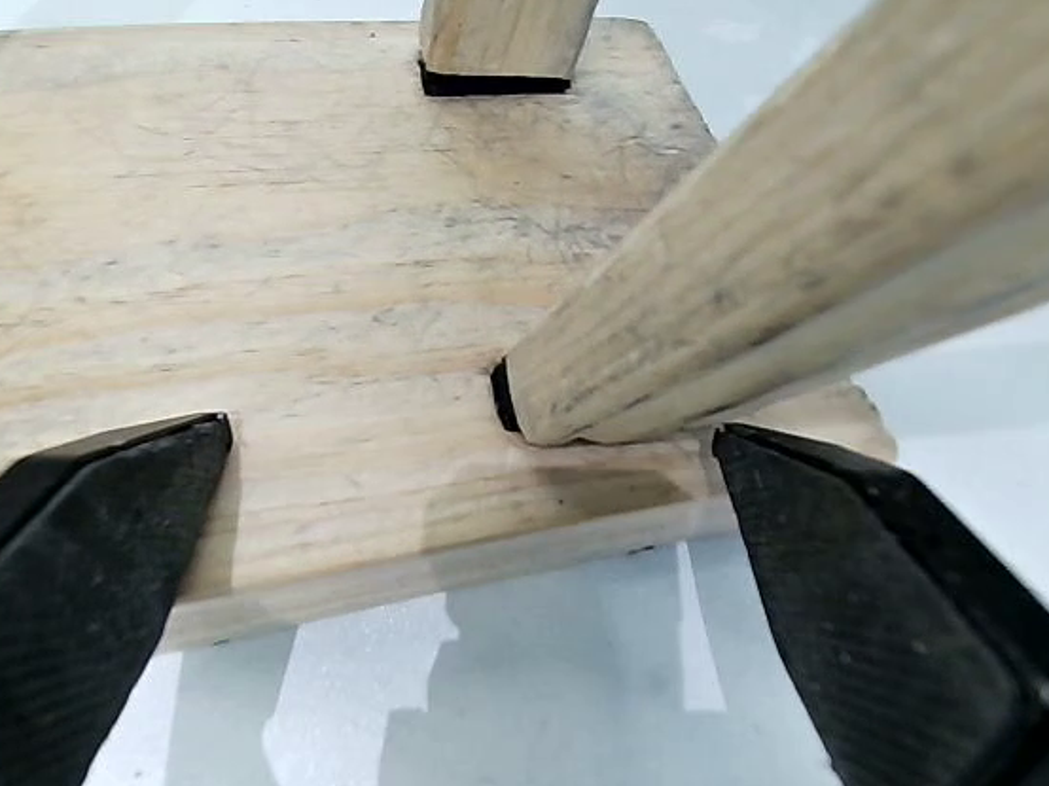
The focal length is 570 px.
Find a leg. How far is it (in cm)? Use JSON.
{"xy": [900, 203], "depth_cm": 4.9}
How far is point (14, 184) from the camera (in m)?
0.11
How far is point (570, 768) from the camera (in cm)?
10.6
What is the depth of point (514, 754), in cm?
10.6
